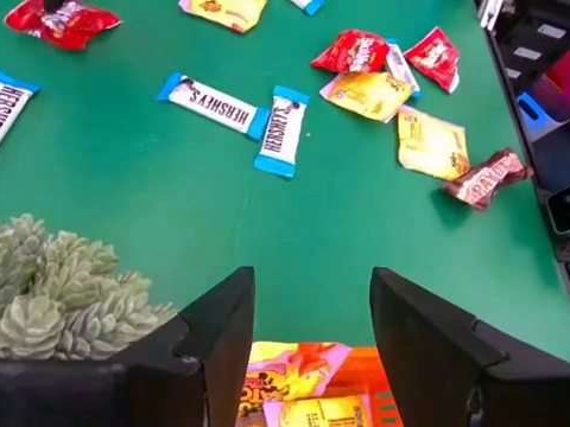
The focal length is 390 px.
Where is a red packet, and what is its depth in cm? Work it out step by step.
Location: (432, 55)
Opposite edges: (421, 40), (457, 83)
Size in the image = sqrt((457 - 421)^2 + (83 - 40)^2) = 56 px
Physical size ≈ 7.0 cm
Distance = focal length * physical size / size in the image = 390 * 7.0 / 56 = 48.8 cm
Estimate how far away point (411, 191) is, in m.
0.349
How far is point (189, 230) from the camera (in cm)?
27.7
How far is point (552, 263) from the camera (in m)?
0.351
